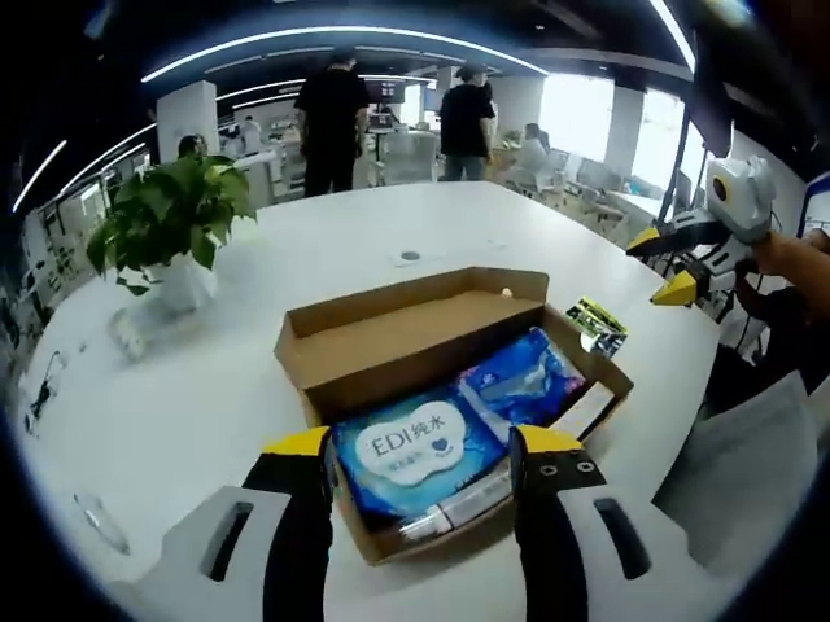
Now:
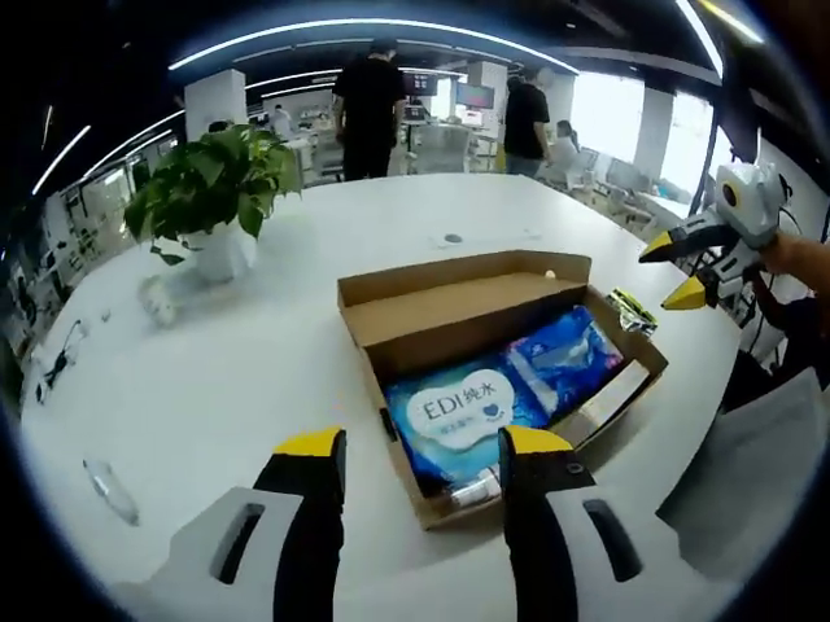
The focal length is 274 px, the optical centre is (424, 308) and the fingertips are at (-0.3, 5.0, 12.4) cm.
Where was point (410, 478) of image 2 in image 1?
[354, 517]
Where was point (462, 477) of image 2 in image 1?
[413, 512]
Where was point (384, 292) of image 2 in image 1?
[335, 321]
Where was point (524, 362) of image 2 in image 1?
[474, 394]
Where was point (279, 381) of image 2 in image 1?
[238, 415]
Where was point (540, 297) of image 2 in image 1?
[493, 322]
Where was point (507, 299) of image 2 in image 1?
[457, 327]
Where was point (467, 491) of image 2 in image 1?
[415, 526]
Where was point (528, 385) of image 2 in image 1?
[480, 417]
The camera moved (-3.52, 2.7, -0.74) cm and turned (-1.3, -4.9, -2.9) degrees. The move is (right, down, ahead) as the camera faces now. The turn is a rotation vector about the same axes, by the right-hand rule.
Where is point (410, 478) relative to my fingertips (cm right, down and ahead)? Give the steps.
Match in image 1: (354, 517)
Lens distortion: too large to triangulate
Depth by eye ≈ 14.6 cm
Right of the camera ≈ -0.9 cm
Down from the camera ≈ 10.6 cm
From the fingertips = (right, down, depth) - fingertips = (-0.9, 10.6, 14.6) - (-0.3, 5.0, 12.4) = (-0.6, 5.6, 2.2) cm
Between the fingers? no
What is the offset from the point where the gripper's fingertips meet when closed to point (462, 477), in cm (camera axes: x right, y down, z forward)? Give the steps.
Match in image 1: (413, 512)
Lens distortion: too large to triangulate
Depth by eye ≈ 20.1 cm
Right of the camera ≈ 3.3 cm
Down from the camera ≈ 14.5 cm
From the fingertips = (right, down, depth) - fingertips = (3.3, 14.5, 20.1) - (-0.3, 5.0, 12.4) = (3.6, 9.5, 7.7) cm
Between the fingers? no
